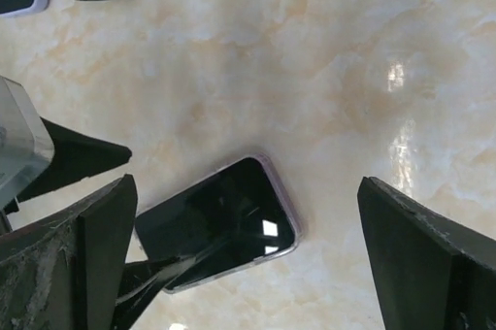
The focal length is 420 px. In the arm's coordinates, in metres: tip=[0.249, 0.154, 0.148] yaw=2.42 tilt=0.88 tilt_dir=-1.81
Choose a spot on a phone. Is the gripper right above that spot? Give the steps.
Phone: at (220, 224)
Going straight down, the gripper lands at: (356, 138)
Gap right in the image ≈ -0.098 m
Gap up in the image ≈ -0.073 m
Image right, in the arm's axes = (cos(yaw), sin(yaw)) = (cos(2.42), sin(2.42)) = (-0.751, 0.661)
Image up, in the arm's axes = (-sin(yaw), cos(yaw)) = (-0.661, -0.751)
Move = gap right × image right + gap up × image up = -0.098 × (-0.751, 0.661) + (-0.073) × (-0.661, -0.751) = (0.122, -0.010) m
Target = tip + move = (0.249, 0.154) + (0.122, -0.010) = (0.371, 0.144) m
Distance to move = √(0.122² + (-0.010)²) = 0.122 m
Lined up (within 0.02 m)? 0.122 ≥ 0.02, so no
